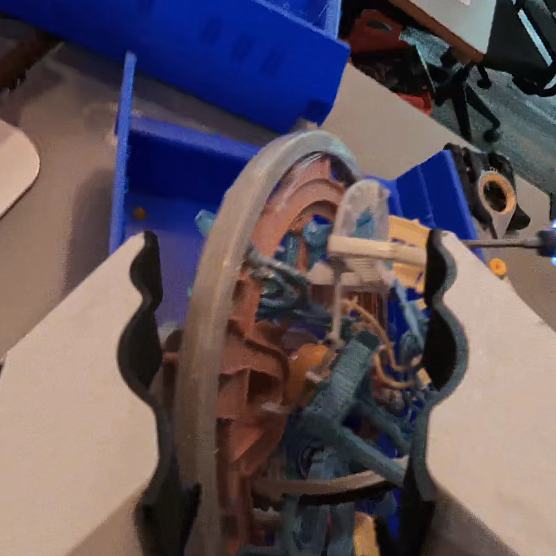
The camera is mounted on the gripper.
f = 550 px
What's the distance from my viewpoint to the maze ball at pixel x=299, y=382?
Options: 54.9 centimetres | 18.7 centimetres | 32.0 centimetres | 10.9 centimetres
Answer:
18.7 centimetres
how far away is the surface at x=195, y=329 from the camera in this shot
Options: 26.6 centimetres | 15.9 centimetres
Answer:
15.9 centimetres
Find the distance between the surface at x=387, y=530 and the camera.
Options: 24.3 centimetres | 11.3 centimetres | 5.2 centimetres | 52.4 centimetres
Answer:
24.3 centimetres
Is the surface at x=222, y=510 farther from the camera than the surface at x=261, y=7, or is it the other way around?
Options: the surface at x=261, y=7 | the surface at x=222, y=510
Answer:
the surface at x=261, y=7
